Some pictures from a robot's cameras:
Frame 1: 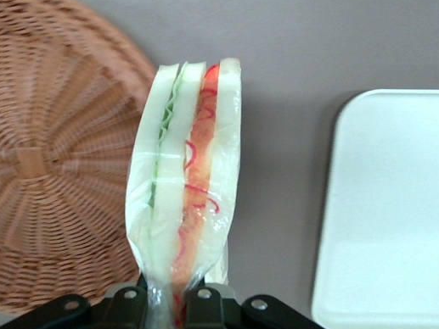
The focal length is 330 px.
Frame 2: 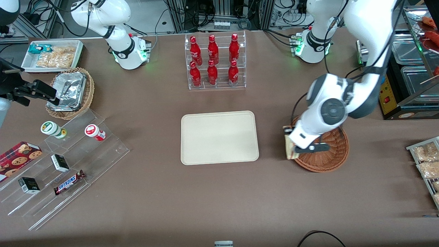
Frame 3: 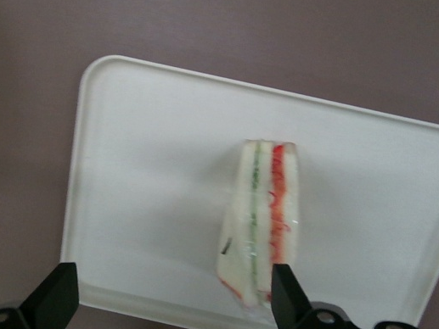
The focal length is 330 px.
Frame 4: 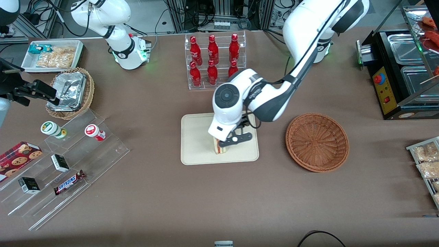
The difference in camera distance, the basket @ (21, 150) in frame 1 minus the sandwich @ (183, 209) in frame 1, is 6.4 inches.
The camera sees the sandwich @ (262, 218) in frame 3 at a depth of 10.4 inches.
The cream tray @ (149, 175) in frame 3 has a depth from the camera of 12.9 inches.
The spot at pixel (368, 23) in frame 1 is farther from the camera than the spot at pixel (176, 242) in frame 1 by 6.1 inches.
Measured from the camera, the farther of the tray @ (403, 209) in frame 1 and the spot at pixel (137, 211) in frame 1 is the tray @ (403, 209) in frame 1.
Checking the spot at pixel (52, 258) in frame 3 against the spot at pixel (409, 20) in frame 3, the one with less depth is the spot at pixel (409, 20) in frame 3.
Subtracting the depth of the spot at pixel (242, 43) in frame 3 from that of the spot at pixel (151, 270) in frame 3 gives 2.0 inches.
